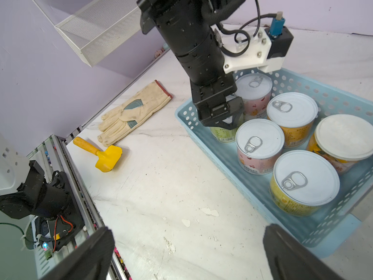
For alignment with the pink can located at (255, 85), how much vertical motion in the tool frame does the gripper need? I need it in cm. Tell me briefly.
Moving 3.5cm up aligns it.
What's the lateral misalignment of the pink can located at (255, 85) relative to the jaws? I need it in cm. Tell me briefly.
Probably 13.8cm right.
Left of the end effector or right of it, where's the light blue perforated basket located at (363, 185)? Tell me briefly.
For the light blue perforated basket located at (363, 185), it's right.
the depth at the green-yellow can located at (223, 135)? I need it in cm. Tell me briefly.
33.5cm.
